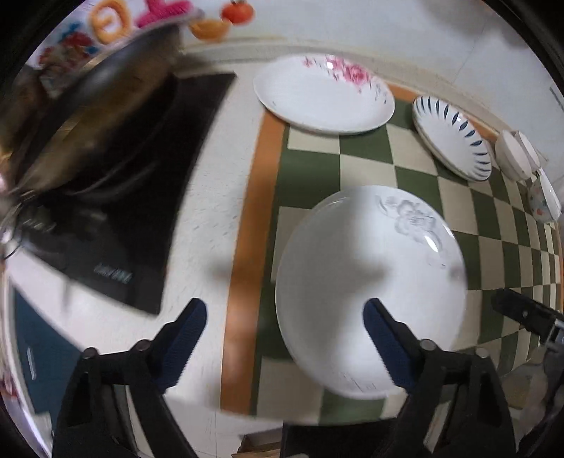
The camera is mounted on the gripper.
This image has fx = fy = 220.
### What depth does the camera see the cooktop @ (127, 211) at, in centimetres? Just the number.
26

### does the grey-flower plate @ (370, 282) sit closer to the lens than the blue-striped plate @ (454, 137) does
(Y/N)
Y

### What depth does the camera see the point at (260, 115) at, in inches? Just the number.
12

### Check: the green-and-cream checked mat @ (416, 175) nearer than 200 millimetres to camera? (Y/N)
N

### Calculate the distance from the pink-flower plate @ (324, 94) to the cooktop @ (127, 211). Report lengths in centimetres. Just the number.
38

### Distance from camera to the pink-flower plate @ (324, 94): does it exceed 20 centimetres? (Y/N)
Y

